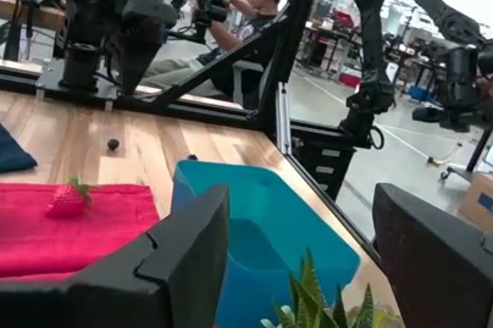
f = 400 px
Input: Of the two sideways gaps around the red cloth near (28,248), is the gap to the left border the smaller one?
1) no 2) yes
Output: 2
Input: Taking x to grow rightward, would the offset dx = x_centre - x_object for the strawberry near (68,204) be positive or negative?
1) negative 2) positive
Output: 2
